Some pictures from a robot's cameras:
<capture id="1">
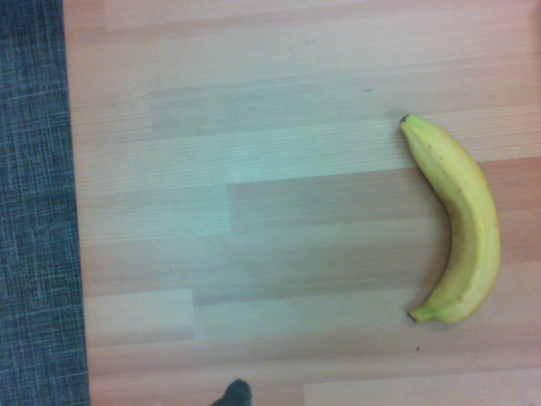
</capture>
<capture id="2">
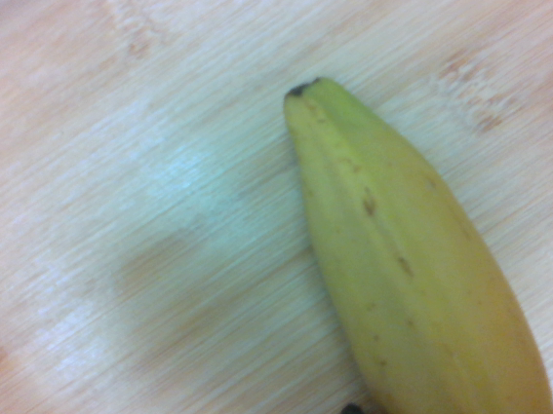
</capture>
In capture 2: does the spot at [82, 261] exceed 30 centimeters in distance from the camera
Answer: No
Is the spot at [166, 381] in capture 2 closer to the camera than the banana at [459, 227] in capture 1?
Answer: Yes
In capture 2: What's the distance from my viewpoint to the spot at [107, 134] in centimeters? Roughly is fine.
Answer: About 14 centimeters
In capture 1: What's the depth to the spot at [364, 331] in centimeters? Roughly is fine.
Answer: About 43 centimeters
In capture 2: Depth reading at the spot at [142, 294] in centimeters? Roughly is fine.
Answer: About 14 centimeters
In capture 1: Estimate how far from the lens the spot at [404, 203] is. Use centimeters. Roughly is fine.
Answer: About 44 centimeters
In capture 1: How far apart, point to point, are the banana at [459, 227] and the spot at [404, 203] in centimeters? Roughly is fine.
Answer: About 5 centimeters
